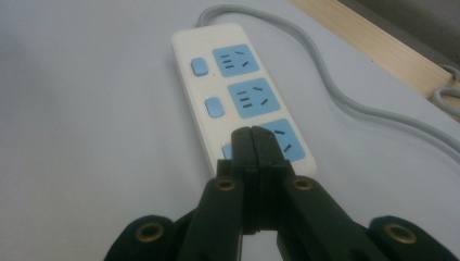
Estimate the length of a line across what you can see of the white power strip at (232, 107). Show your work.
Physical size: about 7.3 cm
Endpoints: (195, 120), (278, 92)
Size in the image = sqrt((278 - 195)^2 + (120 - 92)^2) = 88 px
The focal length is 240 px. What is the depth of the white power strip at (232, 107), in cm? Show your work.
Depth = focal length * physical size / size in the image = 240 * 7.3 / 88 = 19.9 cm
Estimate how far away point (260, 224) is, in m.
0.081
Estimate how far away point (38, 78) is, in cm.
21.6
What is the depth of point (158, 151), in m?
0.193
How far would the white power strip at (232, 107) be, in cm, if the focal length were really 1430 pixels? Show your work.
Depth = focal length * physical size / size in the image = 1430 * 7.3 / 88 = 118.6 cm
